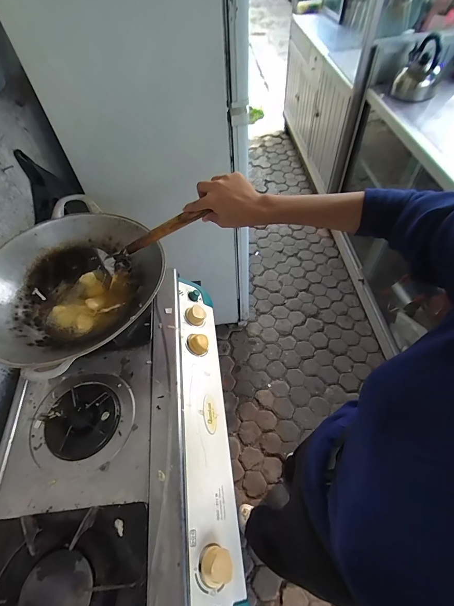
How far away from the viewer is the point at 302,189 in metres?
2.433

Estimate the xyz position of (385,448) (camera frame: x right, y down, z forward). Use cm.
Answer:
(17.6, 16.2, 32.6)

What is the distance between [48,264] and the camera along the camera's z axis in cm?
67.1

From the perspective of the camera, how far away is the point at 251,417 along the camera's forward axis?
4.515ft

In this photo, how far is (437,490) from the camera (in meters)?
0.299

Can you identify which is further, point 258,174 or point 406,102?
point 258,174

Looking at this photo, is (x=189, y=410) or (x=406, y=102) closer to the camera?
(x=189, y=410)

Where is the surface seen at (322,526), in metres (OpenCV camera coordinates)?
(0.122, 0.285, 0.369)

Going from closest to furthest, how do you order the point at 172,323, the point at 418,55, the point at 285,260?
the point at 172,323 < the point at 418,55 < the point at 285,260

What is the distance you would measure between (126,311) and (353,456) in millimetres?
477

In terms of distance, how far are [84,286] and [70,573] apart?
1.687 feet

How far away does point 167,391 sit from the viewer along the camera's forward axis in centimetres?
57.4

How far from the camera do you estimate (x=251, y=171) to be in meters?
2.548

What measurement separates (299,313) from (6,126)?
147.9 centimetres

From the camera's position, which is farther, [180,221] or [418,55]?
[418,55]

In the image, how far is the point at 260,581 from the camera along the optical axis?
1.031m

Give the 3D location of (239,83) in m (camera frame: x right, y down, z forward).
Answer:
(0.032, -0.552, 0.763)

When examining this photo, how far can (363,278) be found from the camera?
5.493ft

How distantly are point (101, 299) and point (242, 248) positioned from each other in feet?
2.623

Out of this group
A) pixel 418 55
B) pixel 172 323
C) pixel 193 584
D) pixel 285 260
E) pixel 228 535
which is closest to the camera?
pixel 193 584

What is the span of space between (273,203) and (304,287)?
145.1 centimetres

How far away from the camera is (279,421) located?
1.365 meters

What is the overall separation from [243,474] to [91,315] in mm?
1004
